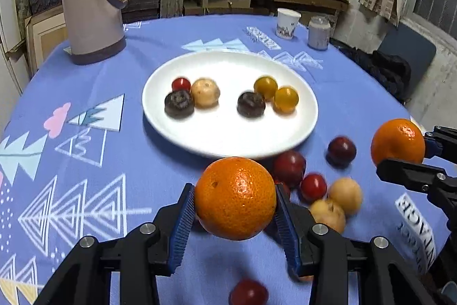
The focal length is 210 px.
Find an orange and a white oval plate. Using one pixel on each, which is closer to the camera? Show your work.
Orange: pixel (234, 193), depth ≈ 9.8 cm
White oval plate: pixel (217, 132), depth ≈ 27.8 cm
Compare the depths: 9.8 < 27.8
Closer: orange
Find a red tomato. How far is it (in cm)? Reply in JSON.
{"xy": [181, 82], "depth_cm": 30.5}
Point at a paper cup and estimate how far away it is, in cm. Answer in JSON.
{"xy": [288, 19], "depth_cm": 54.2}
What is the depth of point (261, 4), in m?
1.37
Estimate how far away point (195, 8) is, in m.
1.29
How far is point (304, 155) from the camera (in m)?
0.28
